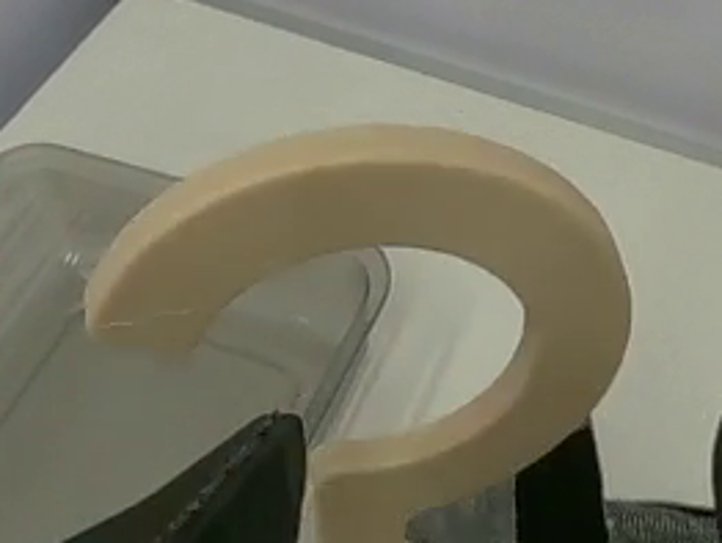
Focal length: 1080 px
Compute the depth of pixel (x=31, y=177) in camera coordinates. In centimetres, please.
about 79.0 cm
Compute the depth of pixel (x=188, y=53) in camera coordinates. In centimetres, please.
about 95.2 cm
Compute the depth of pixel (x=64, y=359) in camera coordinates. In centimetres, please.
about 78.6 cm
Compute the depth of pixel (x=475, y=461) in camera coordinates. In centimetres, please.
about 18.7 cm
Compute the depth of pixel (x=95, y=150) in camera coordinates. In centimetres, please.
about 89.8 cm
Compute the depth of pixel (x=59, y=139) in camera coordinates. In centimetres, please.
about 91.1 cm
